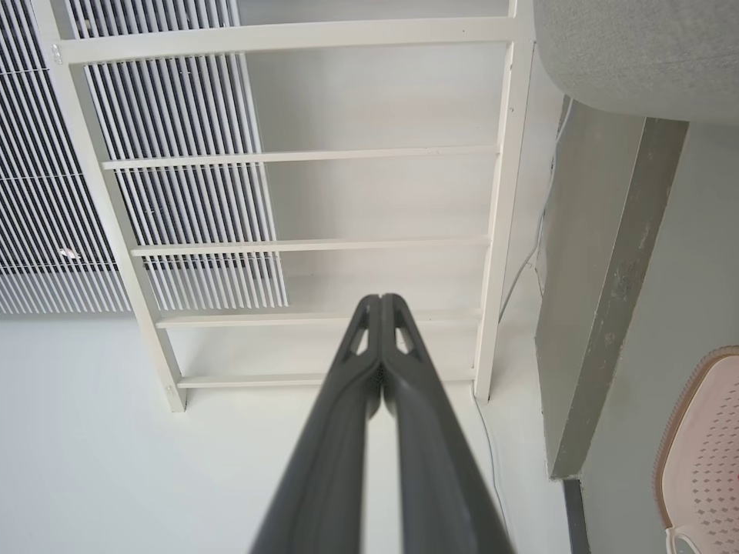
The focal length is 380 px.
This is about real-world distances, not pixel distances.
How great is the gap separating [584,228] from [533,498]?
689 millimetres

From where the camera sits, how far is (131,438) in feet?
3.330

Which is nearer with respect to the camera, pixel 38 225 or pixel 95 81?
pixel 95 81

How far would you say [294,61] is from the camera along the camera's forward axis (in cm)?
87.6

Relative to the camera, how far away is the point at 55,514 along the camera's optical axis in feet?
3.139

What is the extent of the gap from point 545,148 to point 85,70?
1.020 m

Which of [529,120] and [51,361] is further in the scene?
[51,361]

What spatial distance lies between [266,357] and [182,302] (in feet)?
0.884

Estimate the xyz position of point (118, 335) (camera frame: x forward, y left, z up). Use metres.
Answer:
(1.108, 0.744, -0.175)

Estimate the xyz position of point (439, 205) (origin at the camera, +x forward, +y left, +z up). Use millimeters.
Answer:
(1039, -194, 198)

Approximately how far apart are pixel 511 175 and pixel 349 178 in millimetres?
433

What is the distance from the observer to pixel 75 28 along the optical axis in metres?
0.667

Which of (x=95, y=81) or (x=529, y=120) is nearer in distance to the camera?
(x=95, y=81)

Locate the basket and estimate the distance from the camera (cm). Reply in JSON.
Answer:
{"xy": [708, 432], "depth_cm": 43.8}

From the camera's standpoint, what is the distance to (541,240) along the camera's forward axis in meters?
1.007

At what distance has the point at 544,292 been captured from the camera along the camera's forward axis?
990 millimetres

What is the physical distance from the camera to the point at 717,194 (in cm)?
52.6

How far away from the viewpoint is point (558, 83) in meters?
0.417
